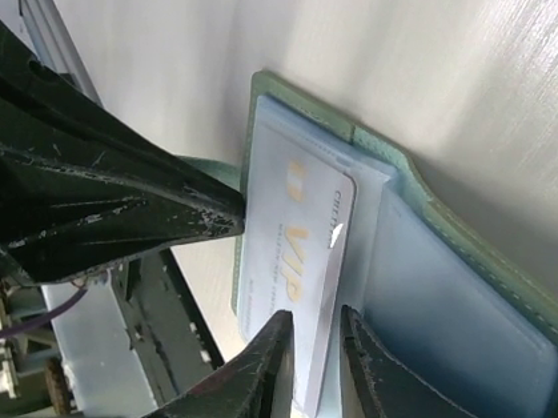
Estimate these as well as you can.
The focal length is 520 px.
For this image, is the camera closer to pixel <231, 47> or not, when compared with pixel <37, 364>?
Yep
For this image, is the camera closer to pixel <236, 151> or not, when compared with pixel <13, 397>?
Yep
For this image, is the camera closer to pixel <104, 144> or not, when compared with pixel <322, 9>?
Nope
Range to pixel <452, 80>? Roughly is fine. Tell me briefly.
The range from the camera to pixel <452, 80> is 11 centimetres.
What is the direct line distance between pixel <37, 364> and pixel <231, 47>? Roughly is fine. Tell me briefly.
Going straight from pixel <37, 364> to pixel <231, 47> covers 359 centimetres.
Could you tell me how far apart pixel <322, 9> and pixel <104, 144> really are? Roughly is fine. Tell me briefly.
Taking depth into account, pixel <322, 9> and pixel <104, 144> are 8 centimetres apart.
